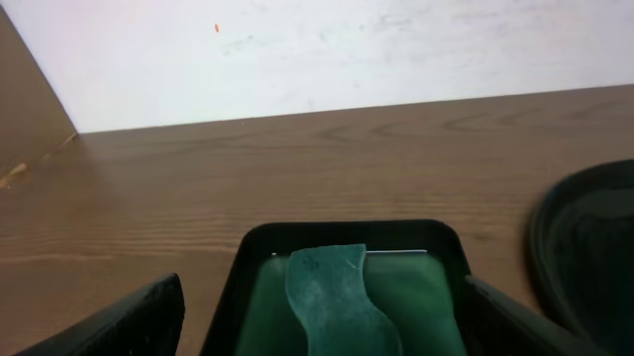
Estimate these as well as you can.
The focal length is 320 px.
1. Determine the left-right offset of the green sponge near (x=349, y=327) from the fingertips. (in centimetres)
Right: 2.1 centimeters
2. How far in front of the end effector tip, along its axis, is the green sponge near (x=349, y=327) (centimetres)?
Approx. 8.5 centimeters
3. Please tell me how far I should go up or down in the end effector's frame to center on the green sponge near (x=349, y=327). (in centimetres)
Down: 12.1 centimeters
